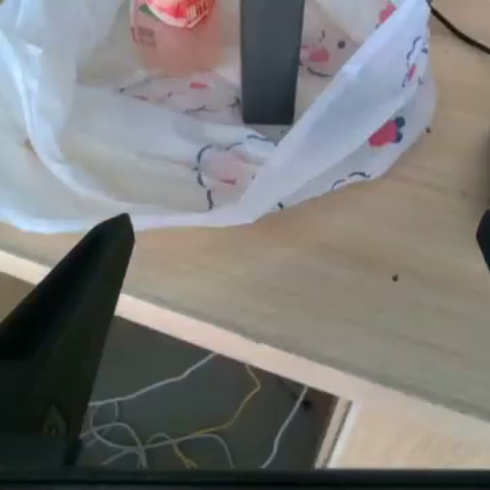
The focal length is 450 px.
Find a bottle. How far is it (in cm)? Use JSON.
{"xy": [176, 25], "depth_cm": 29.6}
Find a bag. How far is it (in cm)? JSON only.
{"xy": [76, 142], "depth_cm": 22.8}
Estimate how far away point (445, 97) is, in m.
0.328
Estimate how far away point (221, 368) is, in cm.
116.6
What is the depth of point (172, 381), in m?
1.149
